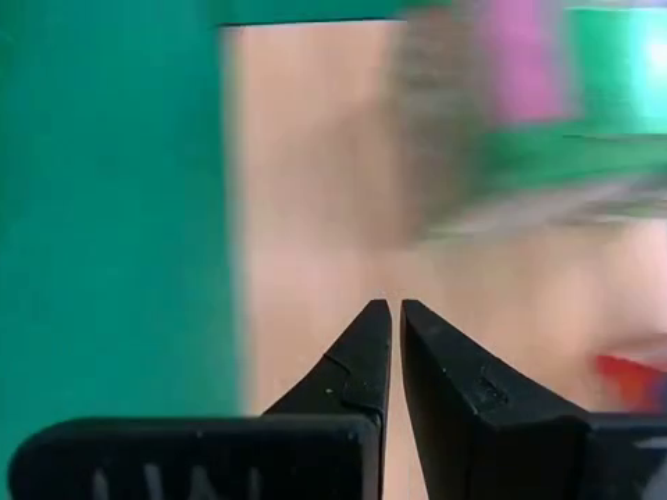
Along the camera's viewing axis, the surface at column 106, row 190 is 24.5 centimetres out.
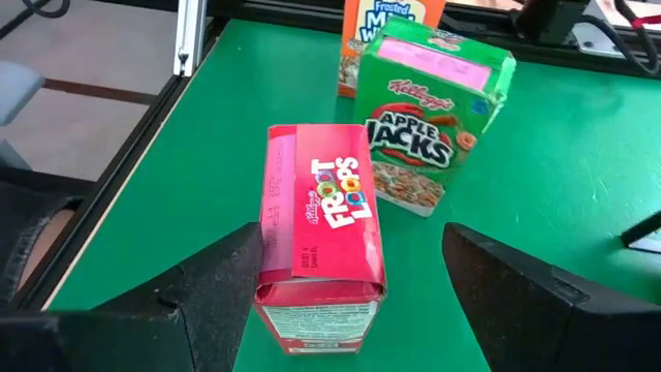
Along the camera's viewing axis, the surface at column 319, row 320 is 12.2 centimetres out.
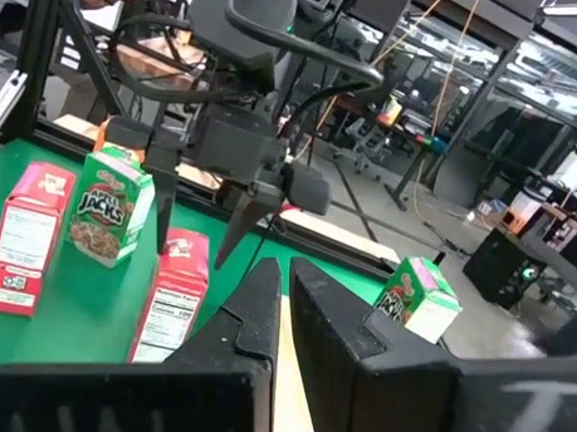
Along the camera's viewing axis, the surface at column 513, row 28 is 453.7 centimetres out.
